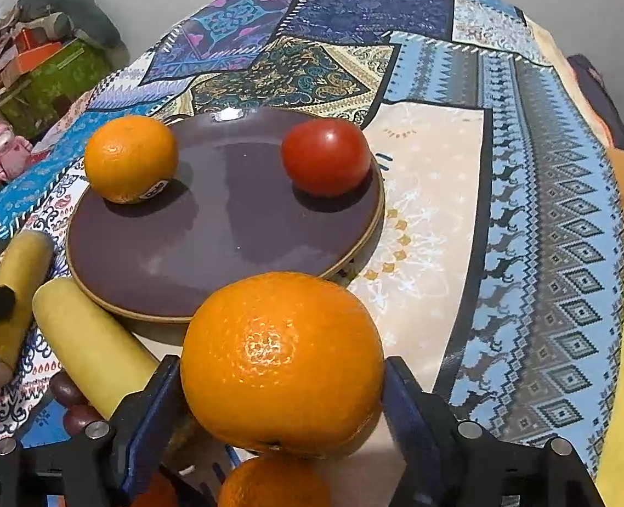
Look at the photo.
### What's the depth of the point at (217, 420) in this frame (m)? Roughly is fine.
0.08 m

### Ranking the point at (489, 121) and the point at (319, 76) by distance from the camera, which comes out farther?
the point at (319, 76)

### For this image, determine the depth of the point at (104, 70). In m, please. Roughly is fine.
1.22 m

### Which would the camera see as farther away: the point at (189, 369) or the point at (33, 379)?
the point at (33, 379)

### What distance is the point at (560, 396) from the camera at (m)? Roughly is fine.
0.10 m

